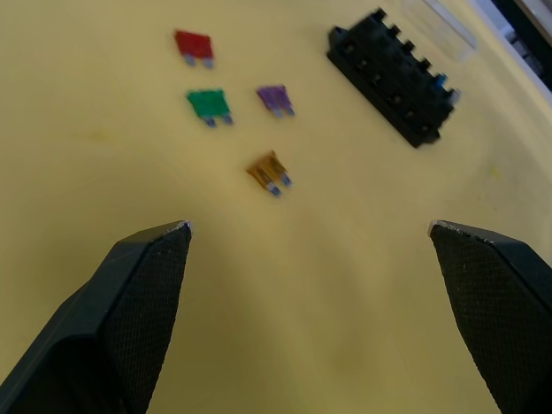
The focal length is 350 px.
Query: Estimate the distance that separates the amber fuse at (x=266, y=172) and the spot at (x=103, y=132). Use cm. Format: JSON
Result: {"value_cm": 7.1}
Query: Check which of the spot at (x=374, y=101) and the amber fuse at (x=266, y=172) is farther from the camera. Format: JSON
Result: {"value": "spot at (x=374, y=101)"}
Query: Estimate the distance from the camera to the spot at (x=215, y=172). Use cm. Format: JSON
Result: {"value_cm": 15.4}
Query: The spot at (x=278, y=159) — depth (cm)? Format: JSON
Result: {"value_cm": 17.6}
